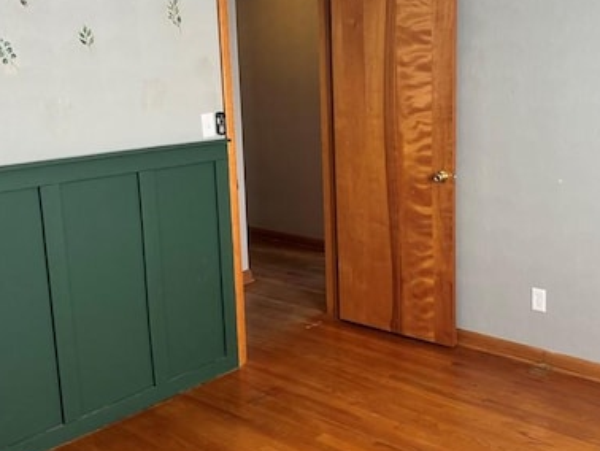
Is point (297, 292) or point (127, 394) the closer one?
point (127, 394)

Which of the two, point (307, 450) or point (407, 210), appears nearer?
point (307, 450)

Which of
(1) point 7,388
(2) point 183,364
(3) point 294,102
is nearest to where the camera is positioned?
(1) point 7,388

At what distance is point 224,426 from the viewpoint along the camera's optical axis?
316 centimetres

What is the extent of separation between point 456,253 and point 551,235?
1.84 ft

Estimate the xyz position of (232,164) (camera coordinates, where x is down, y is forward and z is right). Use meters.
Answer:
(-0.31, 3.63, -0.34)

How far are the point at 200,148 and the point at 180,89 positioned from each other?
0.30 meters

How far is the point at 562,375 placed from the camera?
3461mm

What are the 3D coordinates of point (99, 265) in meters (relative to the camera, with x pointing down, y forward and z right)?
(0.17, 3.15, -0.87)

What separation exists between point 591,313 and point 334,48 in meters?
1.98

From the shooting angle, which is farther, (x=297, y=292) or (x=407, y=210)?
(x=297, y=292)

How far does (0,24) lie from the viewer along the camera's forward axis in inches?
108

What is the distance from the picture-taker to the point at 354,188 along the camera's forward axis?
4056mm

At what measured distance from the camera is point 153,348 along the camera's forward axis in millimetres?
3393

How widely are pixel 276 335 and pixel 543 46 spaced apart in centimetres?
217

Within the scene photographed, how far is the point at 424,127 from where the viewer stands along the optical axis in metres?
3.66

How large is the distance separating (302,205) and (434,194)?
7.91 ft

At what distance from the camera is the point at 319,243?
19.5ft

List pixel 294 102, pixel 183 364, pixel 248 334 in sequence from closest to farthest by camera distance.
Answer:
1. pixel 183 364
2. pixel 248 334
3. pixel 294 102

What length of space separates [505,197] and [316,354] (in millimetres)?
1315

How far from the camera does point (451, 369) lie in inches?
142

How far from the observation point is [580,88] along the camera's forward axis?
10.5 ft

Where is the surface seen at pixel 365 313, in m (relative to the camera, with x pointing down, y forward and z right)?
(0.52, 4.16, 0.39)
